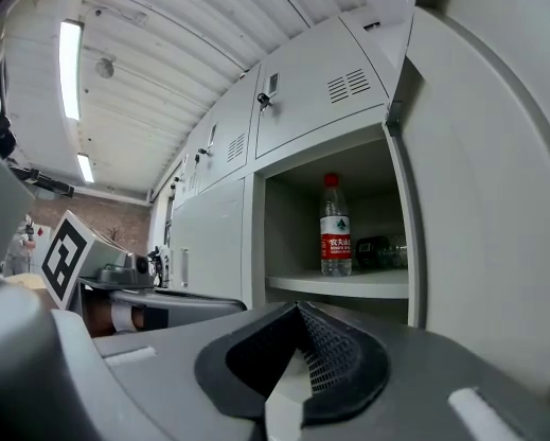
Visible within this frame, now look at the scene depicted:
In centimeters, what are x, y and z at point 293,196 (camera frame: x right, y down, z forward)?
(5.0, -6.7, 44.3)

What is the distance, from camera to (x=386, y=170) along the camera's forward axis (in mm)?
304

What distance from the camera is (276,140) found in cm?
28.6

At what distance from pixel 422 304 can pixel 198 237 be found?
44.2 centimetres

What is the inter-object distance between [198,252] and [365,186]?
1.568 ft

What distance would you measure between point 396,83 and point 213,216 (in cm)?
39.6

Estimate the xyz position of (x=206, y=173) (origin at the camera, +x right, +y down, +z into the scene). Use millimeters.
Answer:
(-222, -149, 491)

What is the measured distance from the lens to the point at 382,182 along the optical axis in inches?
14.62

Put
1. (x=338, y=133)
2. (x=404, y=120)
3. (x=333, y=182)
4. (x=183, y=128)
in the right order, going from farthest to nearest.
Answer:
(x=183, y=128)
(x=333, y=182)
(x=338, y=133)
(x=404, y=120)

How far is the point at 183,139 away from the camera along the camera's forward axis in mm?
2157

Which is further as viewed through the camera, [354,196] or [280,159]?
[354,196]

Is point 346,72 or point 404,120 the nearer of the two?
point 404,120

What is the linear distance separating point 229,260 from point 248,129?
304mm

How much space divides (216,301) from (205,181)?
44.0cm

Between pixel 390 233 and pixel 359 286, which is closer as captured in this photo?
pixel 359 286

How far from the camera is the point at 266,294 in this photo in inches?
11.38

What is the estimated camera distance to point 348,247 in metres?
0.294

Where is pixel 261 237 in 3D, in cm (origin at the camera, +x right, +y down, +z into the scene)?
(-2.6, 3.3, 29.9)

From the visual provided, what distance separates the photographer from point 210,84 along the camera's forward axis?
4.484 ft

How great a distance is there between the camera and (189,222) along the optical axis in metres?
0.435

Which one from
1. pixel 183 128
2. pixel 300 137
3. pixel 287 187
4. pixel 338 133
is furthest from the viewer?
pixel 183 128

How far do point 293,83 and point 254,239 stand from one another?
0.343 metres

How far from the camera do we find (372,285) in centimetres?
19.0
